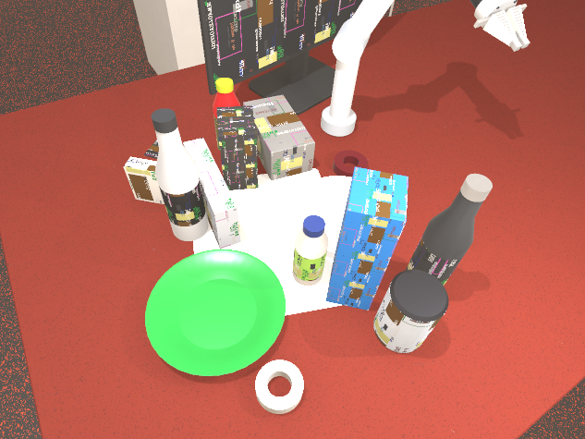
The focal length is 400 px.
How far back from the lens is the spot at (95, 147)?
a: 21.3 inches
b: 31.6 inches
c: 47.0 inches
b
The spot at (184, 185) or the can at pixel (409, 310), which one's closer?
a: the can at pixel (409, 310)
b: the spot at (184, 185)
a
What's the depth of the box at pixel (143, 179) in this frame?
a: 42.6 inches
b: 26.5 inches
b
From where this photo was taken, how far away is the plate at pixel (215, 312)?
a: 22.9 inches
b: 34.2 inches
a
From the camera's point of view, is the spot at (255, 142) more than 10 inches away?
a: No
b: Yes
b
